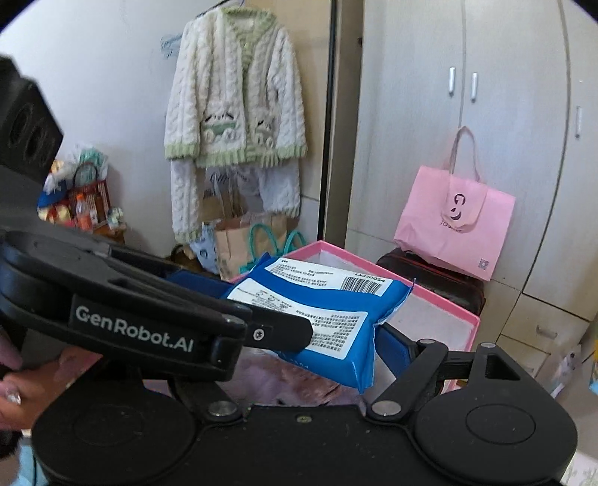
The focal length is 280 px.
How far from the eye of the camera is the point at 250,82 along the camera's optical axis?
85.2 cm

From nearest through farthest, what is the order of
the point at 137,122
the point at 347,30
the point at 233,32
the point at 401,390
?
the point at 401,390
the point at 233,32
the point at 347,30
the point at 137,122

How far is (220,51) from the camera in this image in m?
0.717

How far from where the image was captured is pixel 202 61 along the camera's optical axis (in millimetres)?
699

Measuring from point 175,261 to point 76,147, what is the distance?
3.048ft

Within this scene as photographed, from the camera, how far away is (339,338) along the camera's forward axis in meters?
0.124

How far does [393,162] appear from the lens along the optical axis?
2.784 feet

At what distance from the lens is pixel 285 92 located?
924 millimetres

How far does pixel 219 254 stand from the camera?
3.800 feet

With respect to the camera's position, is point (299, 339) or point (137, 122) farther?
point (137, 122)

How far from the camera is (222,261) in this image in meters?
1.169

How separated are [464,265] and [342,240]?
0.652 meters

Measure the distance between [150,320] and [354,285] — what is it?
4.39 inches

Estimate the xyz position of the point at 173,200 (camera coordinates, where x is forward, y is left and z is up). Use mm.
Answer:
(949, 484, 242)

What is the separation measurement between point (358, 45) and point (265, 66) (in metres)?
0.384

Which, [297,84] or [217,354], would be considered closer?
[217,354]

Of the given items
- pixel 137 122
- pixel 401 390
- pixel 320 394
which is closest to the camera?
pixel 401 390

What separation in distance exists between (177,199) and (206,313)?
100.9 cm

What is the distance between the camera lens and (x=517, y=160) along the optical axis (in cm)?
59.6

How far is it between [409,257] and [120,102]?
1.472 m

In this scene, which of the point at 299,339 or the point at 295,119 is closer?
the point at 299,339

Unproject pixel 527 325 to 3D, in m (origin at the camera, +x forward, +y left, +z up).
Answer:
(0.738, -0.802, -0.216)

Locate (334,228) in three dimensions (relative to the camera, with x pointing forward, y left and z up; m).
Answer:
(1.260, -0.144, 0.163)
